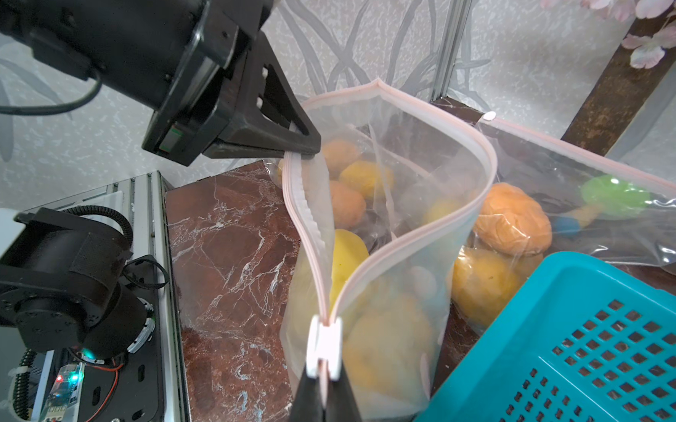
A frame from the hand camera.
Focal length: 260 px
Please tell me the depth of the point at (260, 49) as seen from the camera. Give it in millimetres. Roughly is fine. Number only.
149

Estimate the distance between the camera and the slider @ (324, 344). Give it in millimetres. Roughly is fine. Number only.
89

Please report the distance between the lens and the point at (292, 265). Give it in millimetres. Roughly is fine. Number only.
347

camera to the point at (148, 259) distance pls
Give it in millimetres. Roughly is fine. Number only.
336

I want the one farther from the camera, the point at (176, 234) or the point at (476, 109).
point at (476, 109)

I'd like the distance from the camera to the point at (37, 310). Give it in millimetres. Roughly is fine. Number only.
166

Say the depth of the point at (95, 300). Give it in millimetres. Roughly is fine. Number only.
189

